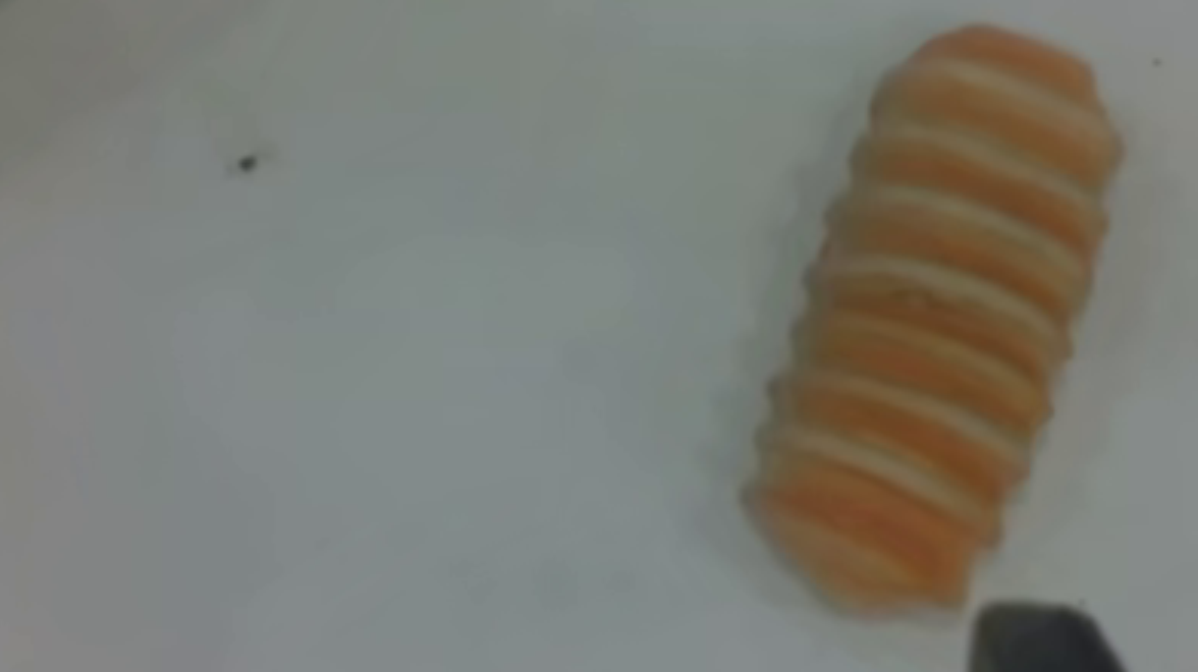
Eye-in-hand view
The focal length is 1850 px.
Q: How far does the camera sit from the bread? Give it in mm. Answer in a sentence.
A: Its depth is about 420mm.
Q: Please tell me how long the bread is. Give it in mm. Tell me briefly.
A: 147mm, roughly.
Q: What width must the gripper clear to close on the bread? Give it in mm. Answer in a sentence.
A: I'd put it at 62mm.
